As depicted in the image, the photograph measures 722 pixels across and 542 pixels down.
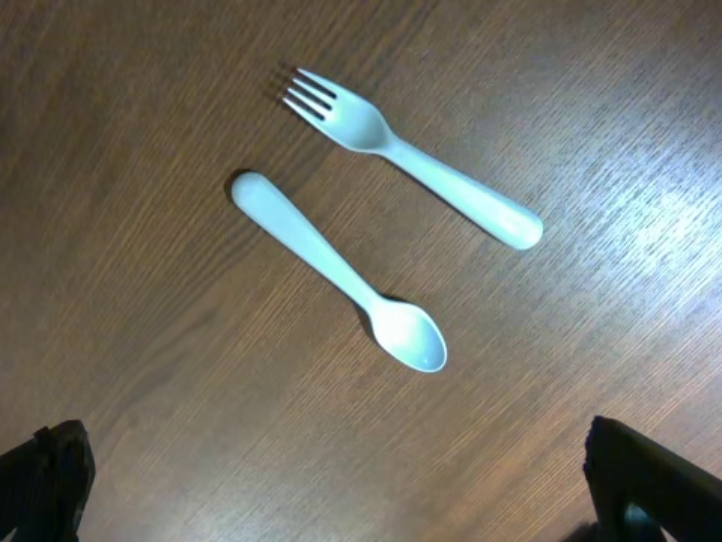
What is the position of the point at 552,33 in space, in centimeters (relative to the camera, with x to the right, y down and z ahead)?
(9.6, -12.0, 25.2)

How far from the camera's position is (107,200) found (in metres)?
0.260

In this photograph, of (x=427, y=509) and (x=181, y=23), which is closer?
(x=181, y=23)

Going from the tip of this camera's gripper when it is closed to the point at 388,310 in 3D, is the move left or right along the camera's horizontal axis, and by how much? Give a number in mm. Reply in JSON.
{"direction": "right", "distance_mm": 23}

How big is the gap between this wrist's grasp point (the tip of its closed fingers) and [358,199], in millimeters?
192

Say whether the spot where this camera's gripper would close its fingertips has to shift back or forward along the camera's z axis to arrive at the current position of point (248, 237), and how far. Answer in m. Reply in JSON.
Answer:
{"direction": "forward", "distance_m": 0.179}

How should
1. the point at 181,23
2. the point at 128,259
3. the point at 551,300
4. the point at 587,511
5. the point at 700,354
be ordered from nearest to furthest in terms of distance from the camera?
the point at 181,23, the point at 128,259, the point at 551,300, the point at 700,354, the point at 587,511

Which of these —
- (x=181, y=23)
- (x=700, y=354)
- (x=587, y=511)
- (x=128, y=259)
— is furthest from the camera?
(x=587, y=511)

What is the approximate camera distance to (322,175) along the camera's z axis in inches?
10.45

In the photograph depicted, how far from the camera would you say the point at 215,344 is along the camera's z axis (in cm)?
29.5

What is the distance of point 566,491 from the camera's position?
0.357 metres

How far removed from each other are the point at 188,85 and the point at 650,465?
0.247 meters

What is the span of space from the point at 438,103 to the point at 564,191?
88mm

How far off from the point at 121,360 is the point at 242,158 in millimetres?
148

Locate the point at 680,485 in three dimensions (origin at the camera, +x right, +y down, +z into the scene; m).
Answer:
(0.046, 0.031, 0.073)

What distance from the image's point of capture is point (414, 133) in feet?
0.861

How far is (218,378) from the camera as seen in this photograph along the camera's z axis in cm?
30.3

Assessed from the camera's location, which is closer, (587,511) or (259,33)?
(259,33)

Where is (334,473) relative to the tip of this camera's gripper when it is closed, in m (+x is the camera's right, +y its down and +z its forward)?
(-0.012, 0.105, 0.241)

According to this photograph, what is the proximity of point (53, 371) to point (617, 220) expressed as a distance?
352 millimetres

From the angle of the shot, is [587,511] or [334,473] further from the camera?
[587,511]

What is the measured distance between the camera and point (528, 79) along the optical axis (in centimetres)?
25.8

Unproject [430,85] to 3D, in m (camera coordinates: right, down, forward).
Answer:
(0.036, -0.096, 0.255)

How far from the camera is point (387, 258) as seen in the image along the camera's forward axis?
28.5 cm

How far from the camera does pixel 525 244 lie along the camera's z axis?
28.2 centimetres

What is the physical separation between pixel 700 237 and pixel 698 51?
0.337 feet

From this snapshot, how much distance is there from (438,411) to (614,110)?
20.4 cm
